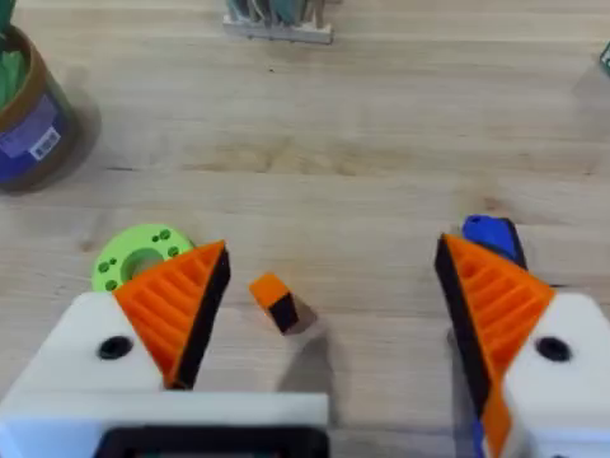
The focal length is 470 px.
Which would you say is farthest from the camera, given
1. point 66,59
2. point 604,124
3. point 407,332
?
point 66,59

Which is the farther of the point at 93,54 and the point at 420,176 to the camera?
the point at 93,54

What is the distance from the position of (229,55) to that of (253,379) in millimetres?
357

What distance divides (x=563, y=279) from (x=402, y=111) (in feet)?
0.734

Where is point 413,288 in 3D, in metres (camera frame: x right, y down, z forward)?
(0.095, 0.051, 0.402)

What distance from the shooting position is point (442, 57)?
20.01 inches

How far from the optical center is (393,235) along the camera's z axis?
0.423 meters

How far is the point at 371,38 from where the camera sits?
20.75 inches

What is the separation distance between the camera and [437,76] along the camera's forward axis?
49.7 centimetres

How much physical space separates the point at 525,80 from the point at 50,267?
0.510 meters

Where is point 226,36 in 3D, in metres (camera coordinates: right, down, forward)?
(-0.091, -0.226, 0.544)

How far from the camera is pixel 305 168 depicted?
460 mm

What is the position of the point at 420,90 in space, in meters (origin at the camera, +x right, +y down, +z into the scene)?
(0.123, -0.148, 0.491)

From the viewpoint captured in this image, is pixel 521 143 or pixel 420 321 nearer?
pixel 420 321

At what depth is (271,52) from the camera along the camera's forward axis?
529mm

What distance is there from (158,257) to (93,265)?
0.064m

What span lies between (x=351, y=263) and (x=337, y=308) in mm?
42

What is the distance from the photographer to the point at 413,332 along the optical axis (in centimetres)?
38.6

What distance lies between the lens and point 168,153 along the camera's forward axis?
47.9cm

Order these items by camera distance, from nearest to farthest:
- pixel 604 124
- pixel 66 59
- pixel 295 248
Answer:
pixel 295 248 → pixel 604 124 → pixel 66 59

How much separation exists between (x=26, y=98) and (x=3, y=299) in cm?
17.8

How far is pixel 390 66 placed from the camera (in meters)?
0.508

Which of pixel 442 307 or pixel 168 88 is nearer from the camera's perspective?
pixel 442 307
